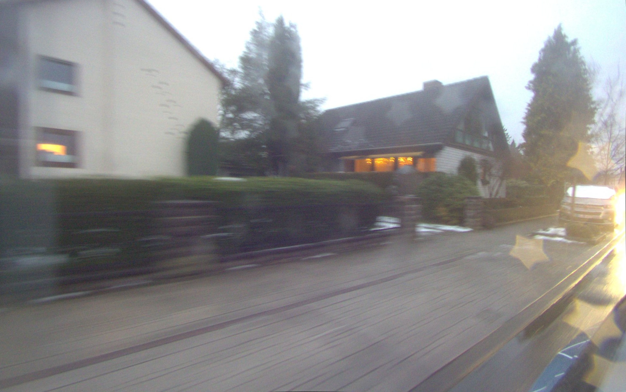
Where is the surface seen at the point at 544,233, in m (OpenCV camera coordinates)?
(7.63, 1.27, 10.50)

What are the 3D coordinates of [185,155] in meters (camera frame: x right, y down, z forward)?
(-6.01, -1.73, 15.79)

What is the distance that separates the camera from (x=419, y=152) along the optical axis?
16169mm

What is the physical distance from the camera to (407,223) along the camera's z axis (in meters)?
8.79

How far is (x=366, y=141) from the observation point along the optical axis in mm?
19793

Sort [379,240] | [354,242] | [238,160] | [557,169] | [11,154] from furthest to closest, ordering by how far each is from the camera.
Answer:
1. [238,160]
2. [557,169]
3. [11,154]
4. [379,240]
5. [354,242]

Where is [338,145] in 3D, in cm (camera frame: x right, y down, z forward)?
(194, -291, 2122)

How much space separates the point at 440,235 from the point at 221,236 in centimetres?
670

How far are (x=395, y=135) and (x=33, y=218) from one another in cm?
1725

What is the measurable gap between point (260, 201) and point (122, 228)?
227 centimetres

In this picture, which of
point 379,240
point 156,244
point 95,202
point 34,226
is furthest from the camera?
point 379,240

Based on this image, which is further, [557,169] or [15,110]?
[557,169]

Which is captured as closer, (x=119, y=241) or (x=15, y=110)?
(x=119, y=241)

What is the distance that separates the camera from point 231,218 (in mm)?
5690

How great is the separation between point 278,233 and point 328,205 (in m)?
1.40

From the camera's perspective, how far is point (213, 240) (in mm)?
5612

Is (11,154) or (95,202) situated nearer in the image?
(95,202)

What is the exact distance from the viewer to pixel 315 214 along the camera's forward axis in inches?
272

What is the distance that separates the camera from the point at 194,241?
4.96 metres

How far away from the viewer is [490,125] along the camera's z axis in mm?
21229

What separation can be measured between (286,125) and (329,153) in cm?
376

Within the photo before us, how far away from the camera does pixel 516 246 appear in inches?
329

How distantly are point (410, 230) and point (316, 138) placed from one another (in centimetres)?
1498
